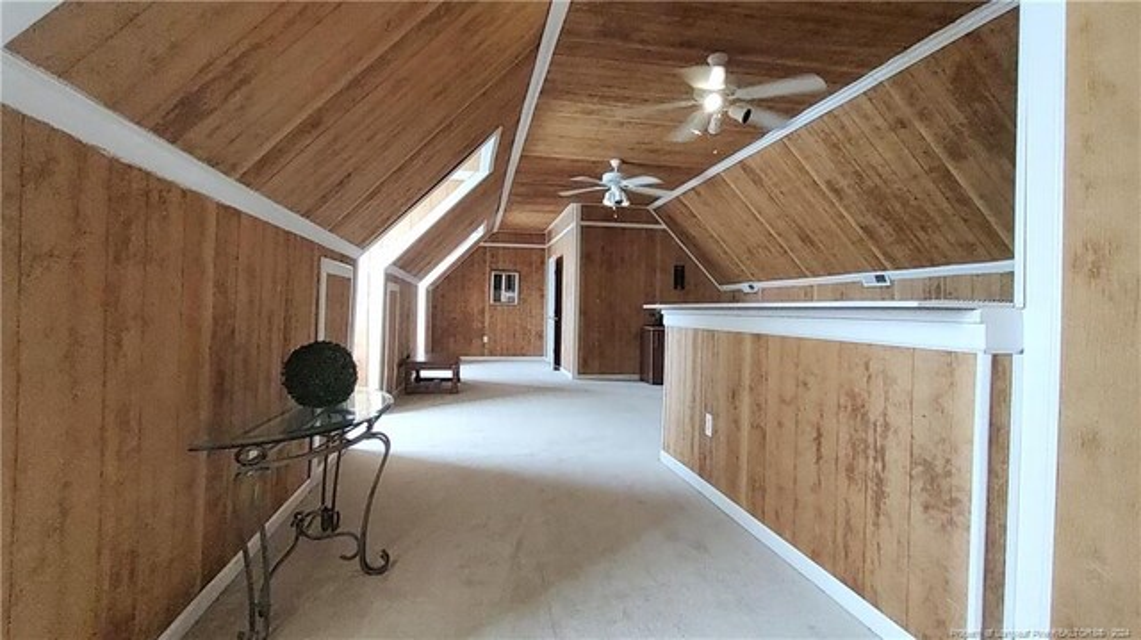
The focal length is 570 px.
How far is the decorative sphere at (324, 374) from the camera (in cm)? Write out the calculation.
Edges: (281, 375), (358, 375)
Actual size ~ 29.2 cm
Size in the image = 358 - 281 = 77 px
Depth = focal length * actual size / size in the image = 570 * 29.2 / 77 = 216.2 cm
